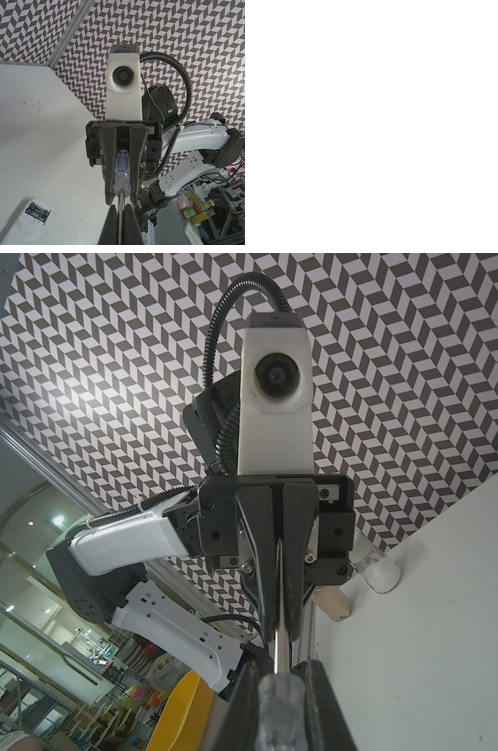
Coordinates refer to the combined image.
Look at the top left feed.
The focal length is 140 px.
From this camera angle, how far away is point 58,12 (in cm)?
56.0

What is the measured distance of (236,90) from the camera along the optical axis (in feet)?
2.146

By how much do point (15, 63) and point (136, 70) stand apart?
2.012 ft

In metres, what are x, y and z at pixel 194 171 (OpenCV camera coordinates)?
(0.232, 0.150, 0.454)

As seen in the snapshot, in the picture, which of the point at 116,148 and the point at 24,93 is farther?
the point at 24,93

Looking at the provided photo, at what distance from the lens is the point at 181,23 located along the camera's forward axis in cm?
60.8

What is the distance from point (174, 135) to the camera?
0.961ft

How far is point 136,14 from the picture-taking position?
625 millimetres

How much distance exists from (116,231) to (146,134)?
103mm

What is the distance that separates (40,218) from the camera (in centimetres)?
27.6

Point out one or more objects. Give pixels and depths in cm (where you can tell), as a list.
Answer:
- screwdriver [122,169]
- batteries [37,211]: 28.0 cm

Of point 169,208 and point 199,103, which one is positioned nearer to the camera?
point 199,103

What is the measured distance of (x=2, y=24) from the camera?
41.6 cm

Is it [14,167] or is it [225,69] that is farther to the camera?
[225,69]

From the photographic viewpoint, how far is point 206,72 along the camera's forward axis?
2.130ft

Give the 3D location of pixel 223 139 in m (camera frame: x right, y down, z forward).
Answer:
(0.254, 0.039, 0.361)

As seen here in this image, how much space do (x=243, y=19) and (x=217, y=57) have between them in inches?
5.30

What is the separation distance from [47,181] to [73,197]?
0.279 feet
